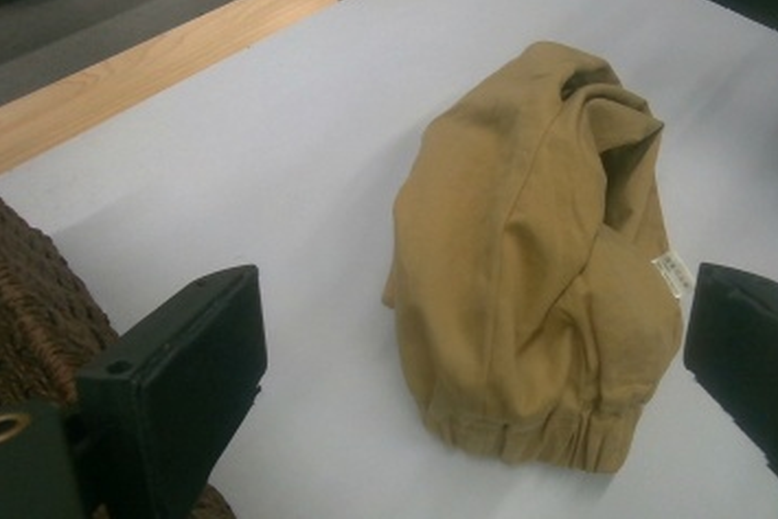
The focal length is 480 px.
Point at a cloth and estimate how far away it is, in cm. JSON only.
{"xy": [540, 325], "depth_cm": 20.5}
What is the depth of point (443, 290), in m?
0.209
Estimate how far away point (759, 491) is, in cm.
25.3
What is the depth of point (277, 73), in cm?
39.7
